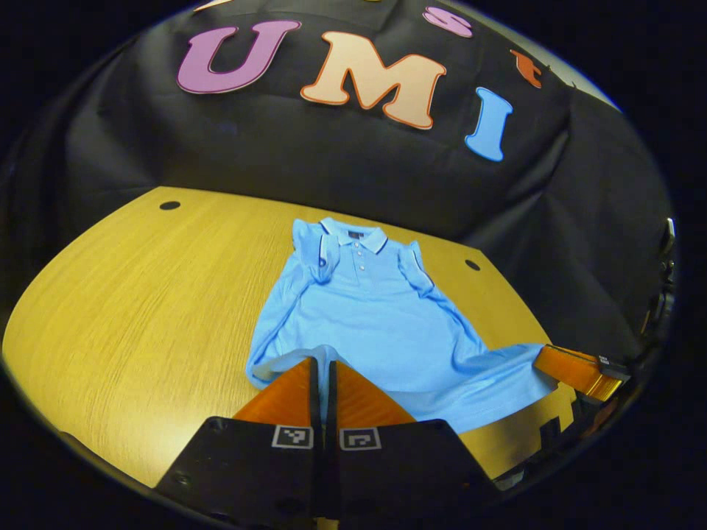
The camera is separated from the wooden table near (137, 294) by 21.8 cm.
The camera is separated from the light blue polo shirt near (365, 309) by 33.7 cm.
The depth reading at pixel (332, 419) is 7.7 cm.
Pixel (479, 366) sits 27.0 cm from the camera.
